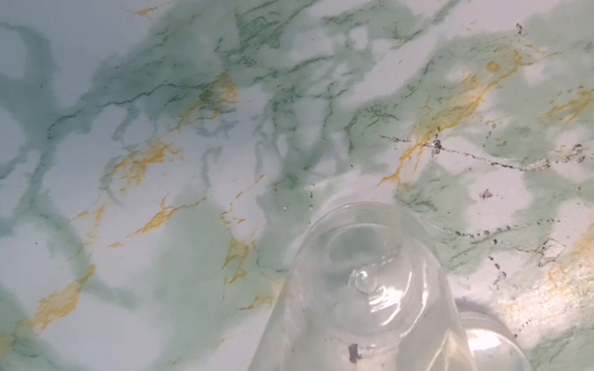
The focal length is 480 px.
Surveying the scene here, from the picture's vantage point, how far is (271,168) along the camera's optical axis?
0.656 feet

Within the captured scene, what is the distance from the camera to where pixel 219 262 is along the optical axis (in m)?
0.208

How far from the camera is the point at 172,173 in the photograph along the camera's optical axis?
0.203 metres

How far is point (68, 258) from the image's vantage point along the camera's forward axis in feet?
0.699

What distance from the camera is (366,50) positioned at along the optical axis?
0.189 metres

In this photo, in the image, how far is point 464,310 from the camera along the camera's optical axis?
203 millimetres

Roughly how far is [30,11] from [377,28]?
0.445ft

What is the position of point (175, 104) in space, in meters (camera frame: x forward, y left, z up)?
(0.198, 0.047, 0.031)

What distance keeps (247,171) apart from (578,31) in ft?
0.475

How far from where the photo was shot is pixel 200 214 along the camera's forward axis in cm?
20.5

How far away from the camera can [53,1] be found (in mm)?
196

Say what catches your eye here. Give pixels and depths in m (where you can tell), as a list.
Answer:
- marble table [14, 31]: 0.199 m
- clear jar [365, 304]

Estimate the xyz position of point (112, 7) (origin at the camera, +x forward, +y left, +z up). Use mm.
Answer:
(194, 70, 66)

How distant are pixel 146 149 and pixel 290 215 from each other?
6.4 centimetres

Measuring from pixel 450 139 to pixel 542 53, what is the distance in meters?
0.049

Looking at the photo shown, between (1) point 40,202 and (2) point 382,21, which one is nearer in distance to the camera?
(2) point 382,21

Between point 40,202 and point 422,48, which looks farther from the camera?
point 40,202
